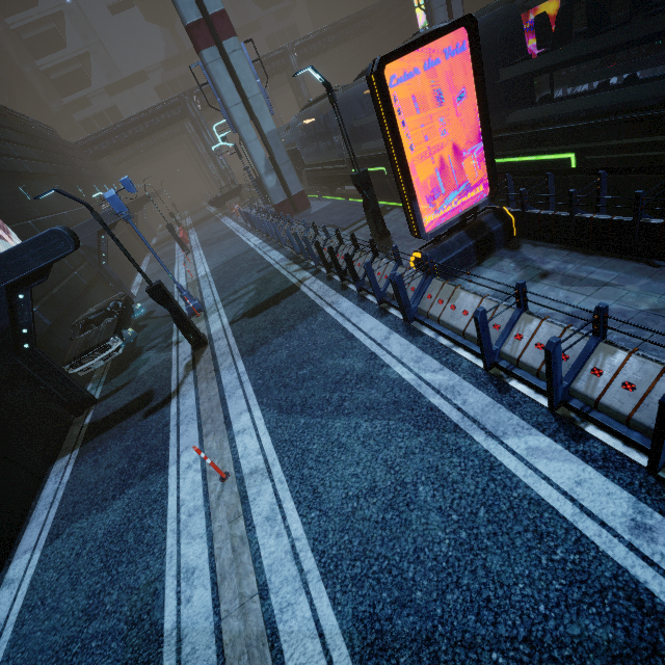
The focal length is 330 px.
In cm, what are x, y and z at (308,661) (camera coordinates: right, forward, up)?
(-27, 367, -363)

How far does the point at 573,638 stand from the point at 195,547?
5.01 meters

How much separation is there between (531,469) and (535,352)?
1.77 metres

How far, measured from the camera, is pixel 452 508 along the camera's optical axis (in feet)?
14.1

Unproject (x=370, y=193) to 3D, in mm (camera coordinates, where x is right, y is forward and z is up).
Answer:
(1305, 11445, 4775)

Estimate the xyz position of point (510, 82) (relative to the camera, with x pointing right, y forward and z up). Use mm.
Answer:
(4811, 8977, 6746)

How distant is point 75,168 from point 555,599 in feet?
130

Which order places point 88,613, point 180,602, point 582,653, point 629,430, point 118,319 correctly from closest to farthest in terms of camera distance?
point 582,653
point 629,430
point 180,602
point 88,613
point 118,319

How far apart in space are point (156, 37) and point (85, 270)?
73.3 metres

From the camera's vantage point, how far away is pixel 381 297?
874cm

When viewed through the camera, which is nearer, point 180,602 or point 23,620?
point 180,602

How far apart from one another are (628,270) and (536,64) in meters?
5.10

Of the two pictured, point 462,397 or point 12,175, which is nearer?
point 462,397

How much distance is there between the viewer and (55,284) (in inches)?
578

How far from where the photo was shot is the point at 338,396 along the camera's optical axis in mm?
6773

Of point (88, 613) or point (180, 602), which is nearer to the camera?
point (180, 602)

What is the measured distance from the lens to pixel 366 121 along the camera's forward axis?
14273 mm

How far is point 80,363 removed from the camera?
36.0ft

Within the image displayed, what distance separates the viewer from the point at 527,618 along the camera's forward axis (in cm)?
326

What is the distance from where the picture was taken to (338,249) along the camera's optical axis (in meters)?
11.6

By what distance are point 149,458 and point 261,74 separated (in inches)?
1858

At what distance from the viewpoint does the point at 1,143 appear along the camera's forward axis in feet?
58.8

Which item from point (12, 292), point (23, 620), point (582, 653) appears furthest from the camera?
point (12, 292)
